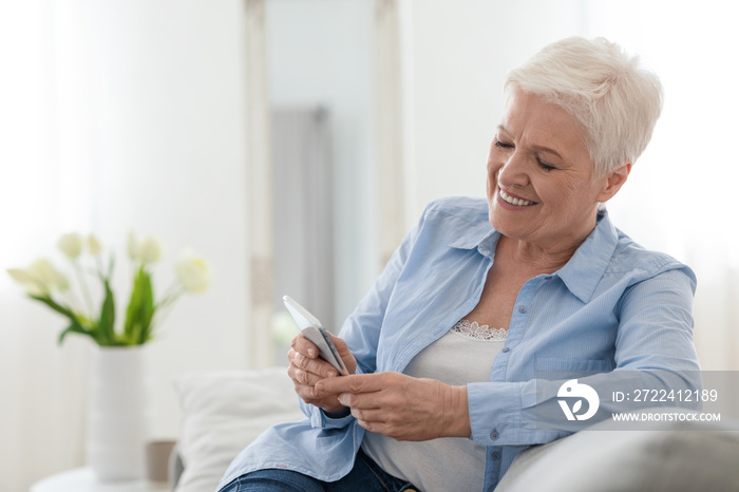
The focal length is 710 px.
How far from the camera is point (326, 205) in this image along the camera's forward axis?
11.2ft

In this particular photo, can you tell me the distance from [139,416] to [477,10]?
2.33m

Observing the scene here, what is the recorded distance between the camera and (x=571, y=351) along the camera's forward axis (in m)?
1.07

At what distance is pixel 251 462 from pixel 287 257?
231cm

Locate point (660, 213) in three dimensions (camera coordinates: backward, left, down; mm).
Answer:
(-2736, -1129, -125)

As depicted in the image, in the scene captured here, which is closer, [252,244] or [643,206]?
[643,206]

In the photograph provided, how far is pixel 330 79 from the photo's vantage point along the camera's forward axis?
3.43 m

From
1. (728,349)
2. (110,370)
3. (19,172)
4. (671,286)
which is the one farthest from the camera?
(19,172)

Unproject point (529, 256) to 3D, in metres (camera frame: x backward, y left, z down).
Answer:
(-1.25, -0.28, 0.02)

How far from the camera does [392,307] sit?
1.24 metres

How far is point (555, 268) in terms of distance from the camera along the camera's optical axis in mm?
1225

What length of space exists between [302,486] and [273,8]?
2800 mm

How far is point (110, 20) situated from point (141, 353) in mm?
1814

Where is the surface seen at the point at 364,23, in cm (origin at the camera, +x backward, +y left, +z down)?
(-345, 2, -109)

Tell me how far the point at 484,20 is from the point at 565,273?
243cm

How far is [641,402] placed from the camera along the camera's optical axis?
94cm

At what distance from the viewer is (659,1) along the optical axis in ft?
8.87

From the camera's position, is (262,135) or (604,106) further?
(262,135)

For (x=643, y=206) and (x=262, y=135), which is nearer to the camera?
(x=643, y=206)

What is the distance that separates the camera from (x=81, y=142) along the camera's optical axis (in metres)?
3.12

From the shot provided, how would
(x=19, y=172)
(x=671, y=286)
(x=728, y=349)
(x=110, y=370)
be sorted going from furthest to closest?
(x=19, y=172) → (x=728, y=349) → (x=110, y=370) → (x=671, y=286)

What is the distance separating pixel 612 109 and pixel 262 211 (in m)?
2.42

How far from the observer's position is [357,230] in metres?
3.45
